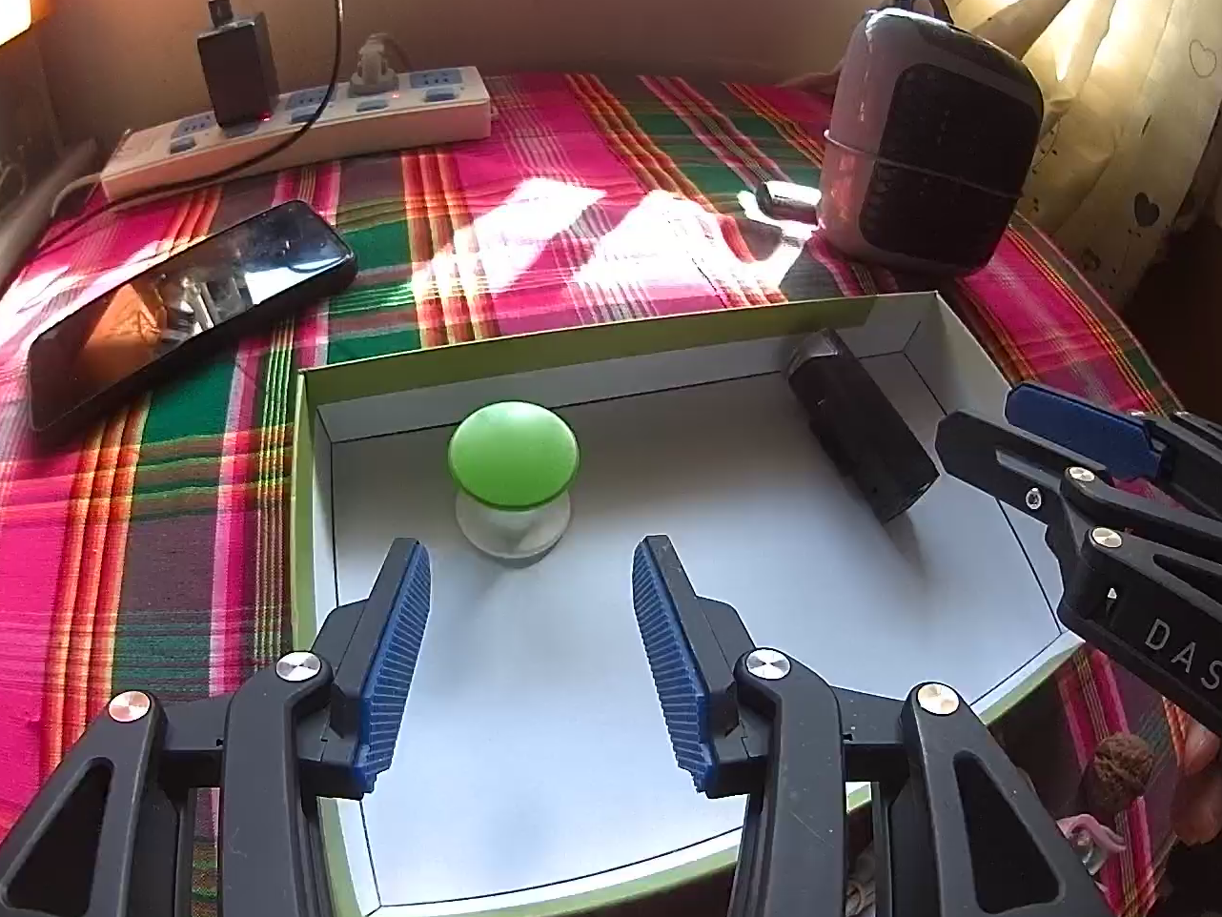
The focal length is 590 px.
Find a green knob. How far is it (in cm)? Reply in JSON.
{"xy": [510, 454], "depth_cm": 14.8}
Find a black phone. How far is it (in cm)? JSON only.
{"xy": [282, 260], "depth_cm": 23.3}
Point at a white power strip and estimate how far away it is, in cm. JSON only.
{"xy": [436, 105], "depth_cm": 30.8}
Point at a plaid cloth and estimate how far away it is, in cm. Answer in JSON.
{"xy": [54, 582], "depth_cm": 14.6}
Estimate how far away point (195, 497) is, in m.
0.17
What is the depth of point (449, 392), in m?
0.18
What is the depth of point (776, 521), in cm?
17.0
